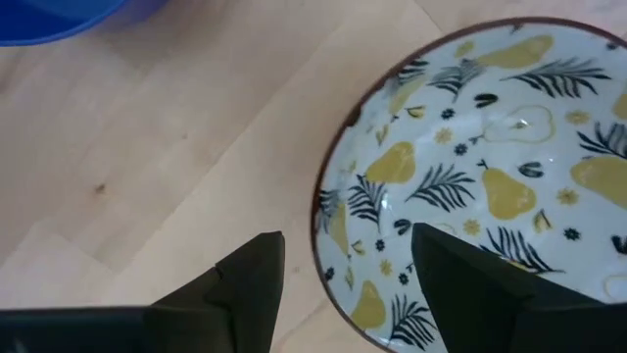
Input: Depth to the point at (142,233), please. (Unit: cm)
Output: Its depth is about 16.1 cm.
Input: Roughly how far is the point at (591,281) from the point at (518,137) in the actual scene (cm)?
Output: I get 5.9 cm.
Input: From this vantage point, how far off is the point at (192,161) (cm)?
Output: Depth: 15.1 cm.
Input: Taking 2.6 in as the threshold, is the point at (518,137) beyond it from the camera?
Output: Yes
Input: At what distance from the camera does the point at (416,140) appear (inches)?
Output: The depth is 5.3 in.
